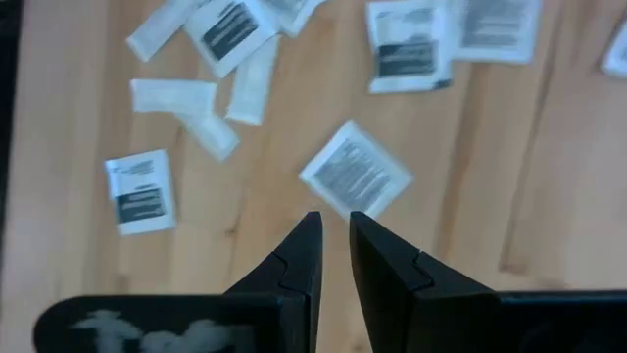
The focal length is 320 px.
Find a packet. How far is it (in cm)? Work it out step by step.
Position in the image: (354, 175)
Edges: (324, 147), (387, 205)
Span in pixels = √((387 - 324)² + (205 - 147)²) = 86 px
Physical span ≈ 5.6 cm
Distance = focal length · physical span / span in pixels = 320 · 5.6 / 86 = 20.8 cm
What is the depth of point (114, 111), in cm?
22.8
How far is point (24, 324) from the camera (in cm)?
25.1
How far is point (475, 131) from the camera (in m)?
0.200
